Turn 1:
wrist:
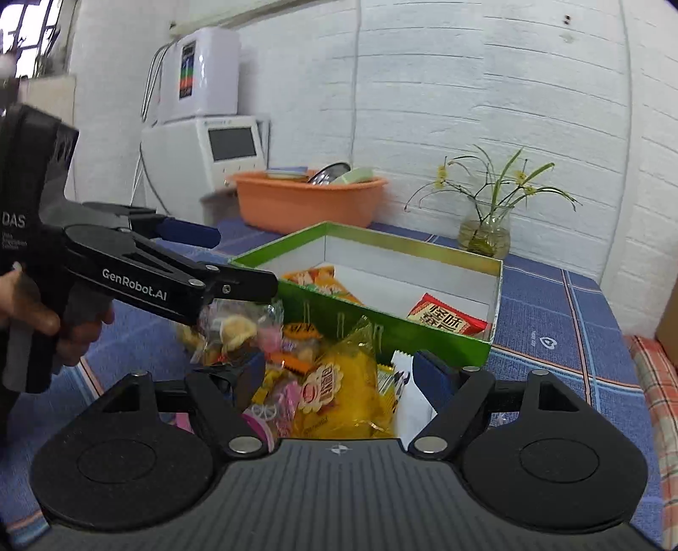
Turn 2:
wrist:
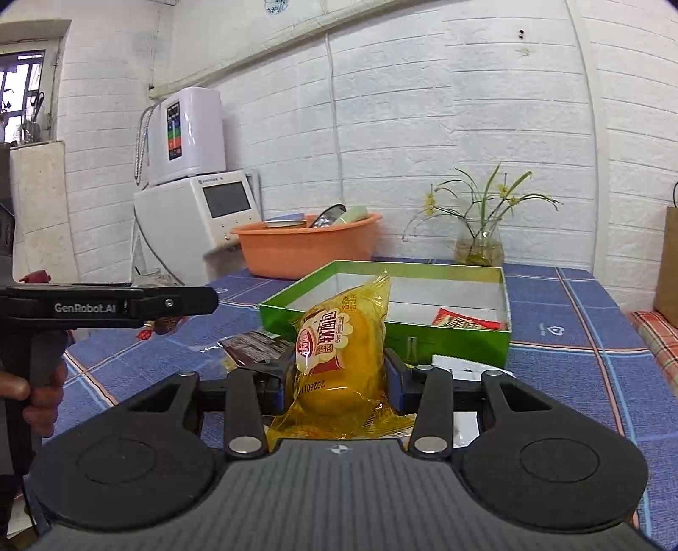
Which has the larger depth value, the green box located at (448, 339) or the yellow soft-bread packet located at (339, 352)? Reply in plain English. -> It's the green box.
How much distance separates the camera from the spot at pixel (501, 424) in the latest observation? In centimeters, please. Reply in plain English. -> I'd estimate 5.8 cm.
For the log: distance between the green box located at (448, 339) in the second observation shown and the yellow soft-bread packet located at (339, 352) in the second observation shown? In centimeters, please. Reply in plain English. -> Best guess: 18.9 cm.
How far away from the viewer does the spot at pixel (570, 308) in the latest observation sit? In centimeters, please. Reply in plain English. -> Its depth is about 41.4 cm.
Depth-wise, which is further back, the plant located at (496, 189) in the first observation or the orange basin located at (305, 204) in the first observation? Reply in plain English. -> Probably the orange basin.
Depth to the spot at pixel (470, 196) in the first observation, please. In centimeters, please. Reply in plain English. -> About 55.9 cm from the camera.
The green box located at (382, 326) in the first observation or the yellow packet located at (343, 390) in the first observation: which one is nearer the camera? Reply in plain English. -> The yellow packet.
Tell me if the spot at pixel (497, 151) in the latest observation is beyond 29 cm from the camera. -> Yes.
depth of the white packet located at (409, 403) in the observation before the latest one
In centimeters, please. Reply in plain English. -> 17.6 cm from the camera.
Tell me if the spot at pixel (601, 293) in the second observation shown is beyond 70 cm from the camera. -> No.
